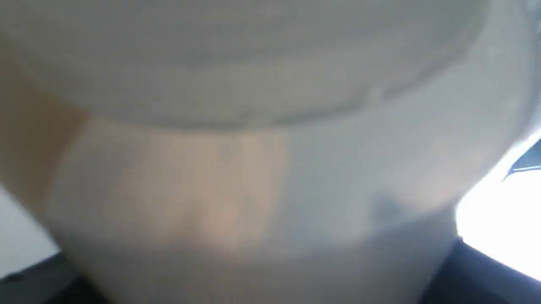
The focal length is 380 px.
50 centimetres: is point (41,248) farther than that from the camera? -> No
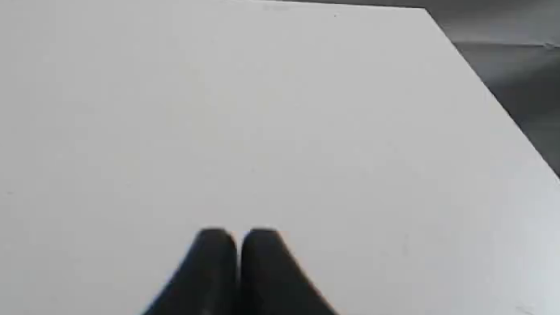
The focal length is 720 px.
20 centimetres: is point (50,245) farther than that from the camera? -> Yes
